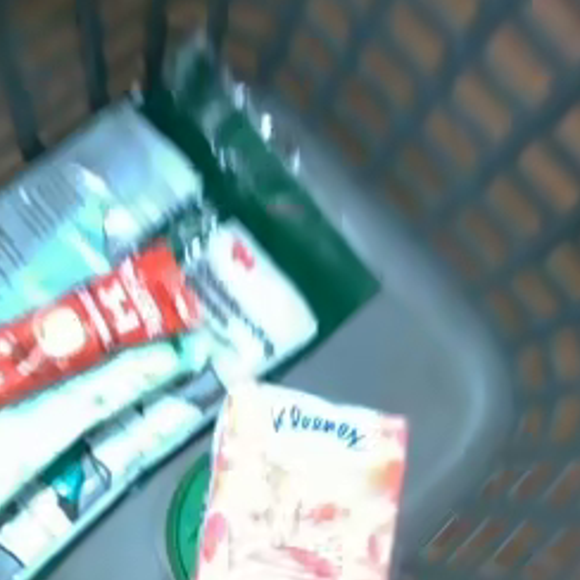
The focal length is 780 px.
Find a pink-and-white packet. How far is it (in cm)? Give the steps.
Location: (310, 452)
Edge pixels: (204, 511), (394, 543)
Size in pixels = √((394 − 204)² + (543 − 511)²) = 193 px
True size ≈ 5.5 cm
Distance from the camera = focal length × true size / size in pixels = 780 × 5.5 / 193 = 22.2 cm
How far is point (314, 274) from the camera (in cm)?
34.1
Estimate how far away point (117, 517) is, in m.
0.317
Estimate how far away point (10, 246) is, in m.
0.316
